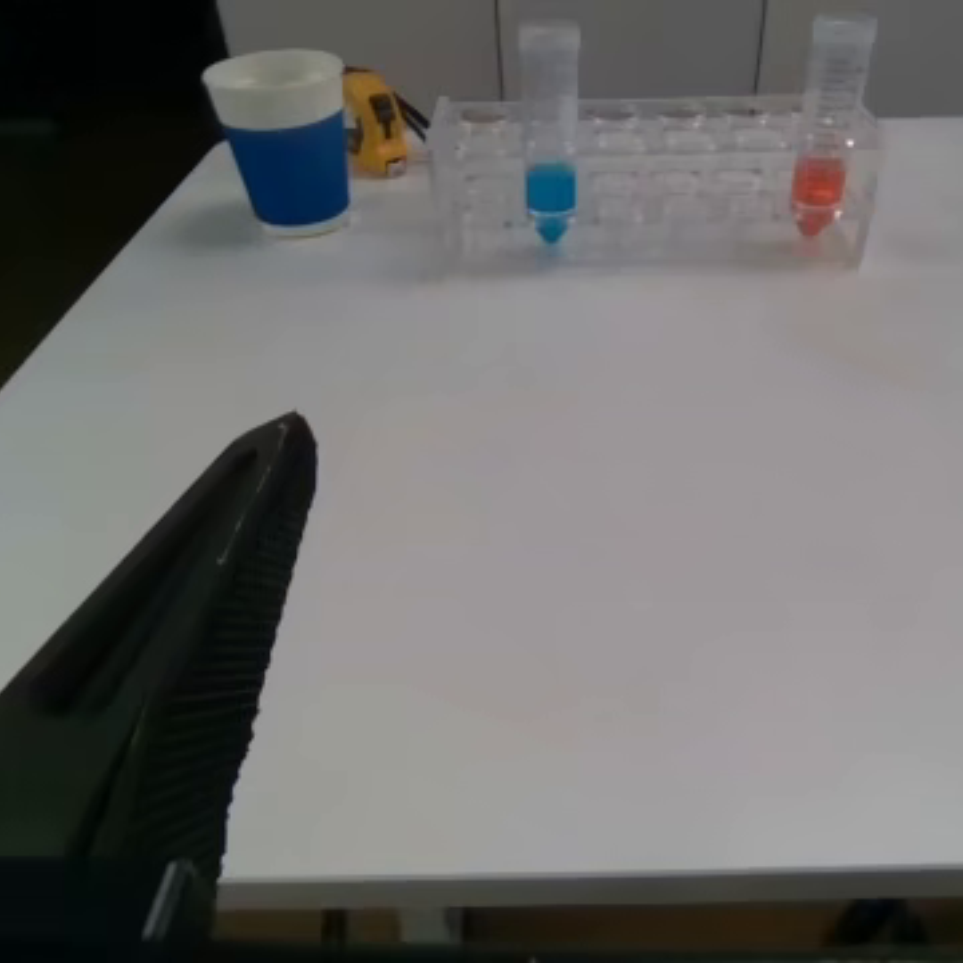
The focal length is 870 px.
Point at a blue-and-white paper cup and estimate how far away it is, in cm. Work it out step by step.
Pixel: (276, 102)
Edge pixels: (271, 53), (282, 234)
Span in pixels = √((282 − 271)² + (234 − 53)²) = 181 px
Actual span ≈ 10.7 cm
Distance = focal length × actual span / span in pixels = 870 × 10.7 / 181 = 51.4 cm
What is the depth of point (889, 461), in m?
0.353
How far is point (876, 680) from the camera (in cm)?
27.1
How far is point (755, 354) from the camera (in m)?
0.416
